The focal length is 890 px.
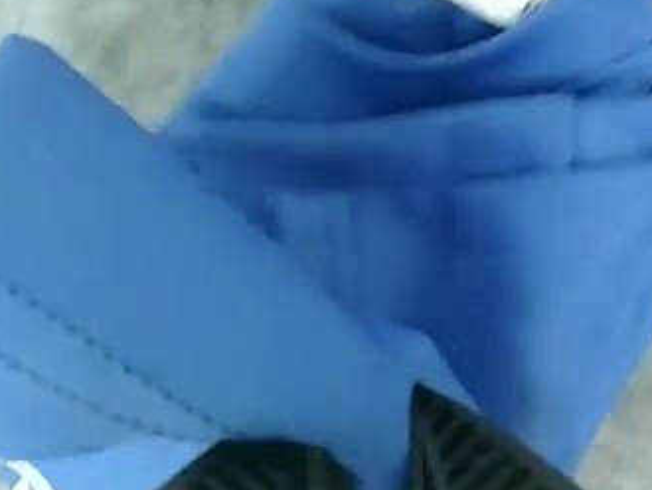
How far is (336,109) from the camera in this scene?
0.580ft

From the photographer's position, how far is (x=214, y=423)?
0.114 metres

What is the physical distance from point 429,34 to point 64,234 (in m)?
0.098

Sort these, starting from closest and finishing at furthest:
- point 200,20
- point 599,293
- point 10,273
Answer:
point 10,273 → point 599,293 → point 200,20

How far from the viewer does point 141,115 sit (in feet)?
0.692

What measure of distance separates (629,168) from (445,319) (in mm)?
48

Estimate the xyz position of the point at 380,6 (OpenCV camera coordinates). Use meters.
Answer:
(0.011, -0.048, 0.179)

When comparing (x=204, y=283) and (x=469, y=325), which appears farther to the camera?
(x=469, y=325)

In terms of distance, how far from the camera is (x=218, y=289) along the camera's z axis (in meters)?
0.114

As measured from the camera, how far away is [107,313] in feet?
0.351

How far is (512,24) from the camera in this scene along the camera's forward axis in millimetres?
175

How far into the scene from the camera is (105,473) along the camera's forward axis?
127 millimetres

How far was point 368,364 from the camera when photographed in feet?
0.414

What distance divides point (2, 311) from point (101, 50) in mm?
120

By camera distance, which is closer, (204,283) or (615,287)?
(204,283)

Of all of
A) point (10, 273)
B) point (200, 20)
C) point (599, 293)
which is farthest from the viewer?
point (200, 20)

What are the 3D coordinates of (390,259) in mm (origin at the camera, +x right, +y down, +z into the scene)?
(13, 3, 178)

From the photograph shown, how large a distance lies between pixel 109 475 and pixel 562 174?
3.99 inches

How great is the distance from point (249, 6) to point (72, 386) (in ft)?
0.399

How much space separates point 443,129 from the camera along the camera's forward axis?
17.1 centimetres

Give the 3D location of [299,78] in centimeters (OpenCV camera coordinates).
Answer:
(-0.5, -3.3, 17.7)

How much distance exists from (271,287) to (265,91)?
71mm

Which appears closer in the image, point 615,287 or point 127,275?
point 127,275
